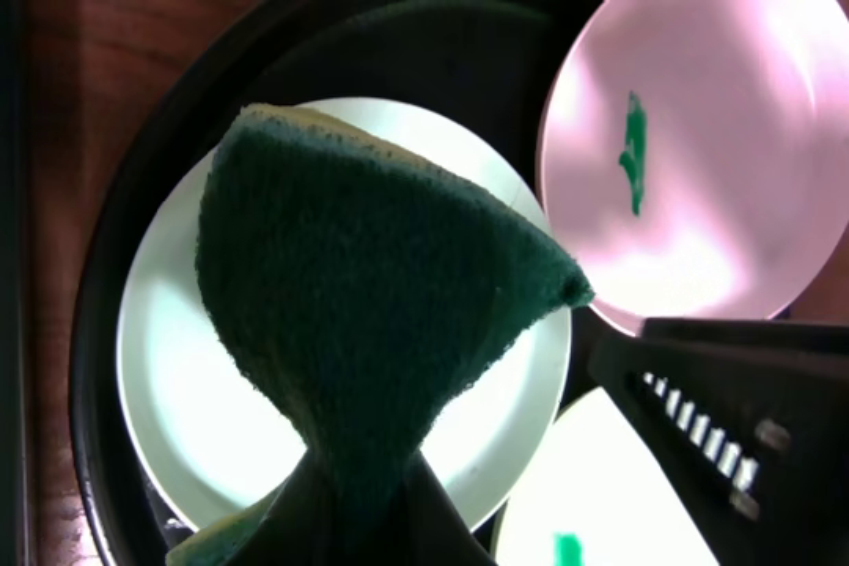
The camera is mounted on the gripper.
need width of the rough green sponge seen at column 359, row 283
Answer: 5.3 cm
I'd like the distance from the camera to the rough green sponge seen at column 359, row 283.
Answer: 7.6 cm
